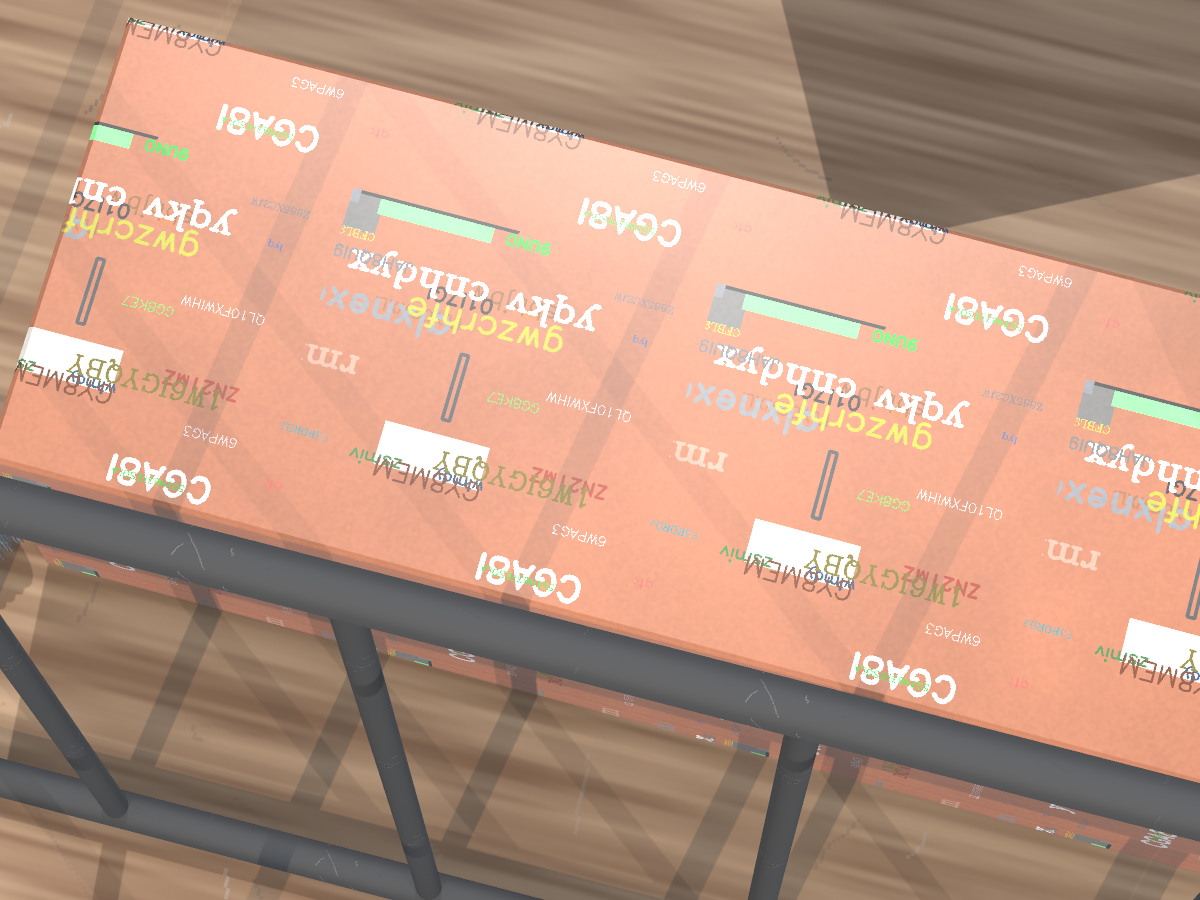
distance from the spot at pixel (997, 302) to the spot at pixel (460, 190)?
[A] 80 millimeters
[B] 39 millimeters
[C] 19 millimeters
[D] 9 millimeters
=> [A]
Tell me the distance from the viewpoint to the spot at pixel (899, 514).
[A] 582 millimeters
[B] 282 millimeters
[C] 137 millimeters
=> [A]
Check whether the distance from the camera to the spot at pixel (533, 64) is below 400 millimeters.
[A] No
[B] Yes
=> [A]
